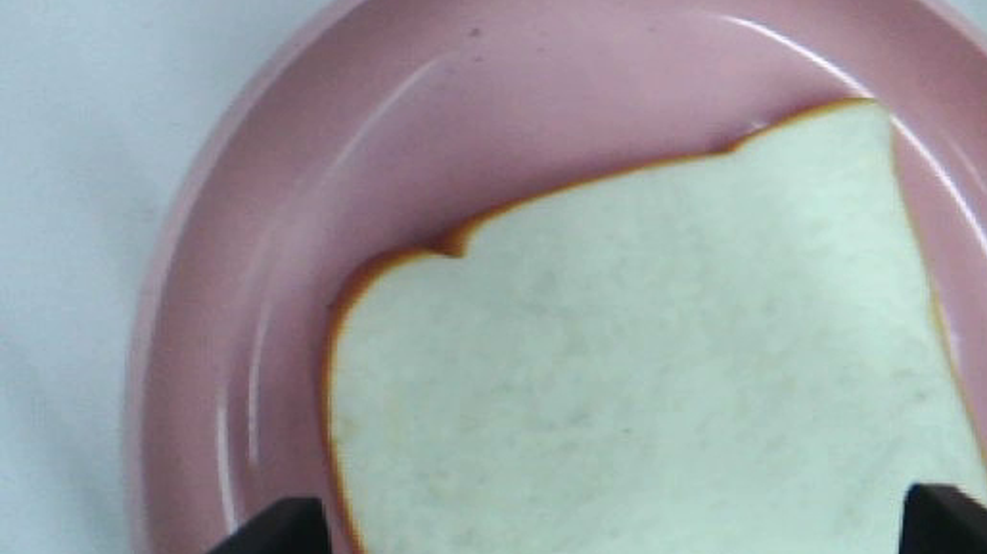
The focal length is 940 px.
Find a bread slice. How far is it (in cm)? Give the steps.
Pixel: (633, 428)
Opposite edges: (352, 523), (942, 337)
Size in pixels = √((942 − 352)² + (523 − 337)²) = 619 px
Actual size ≈ 12.6 cm
Distance = focal length × actual size / size in pixels = 940 × 12.6 / 619 = 19.1 cm
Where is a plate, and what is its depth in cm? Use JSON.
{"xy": [550, 48], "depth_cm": 20.1}
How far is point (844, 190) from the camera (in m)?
0.20
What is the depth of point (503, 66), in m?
0.20
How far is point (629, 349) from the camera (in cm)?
18.3
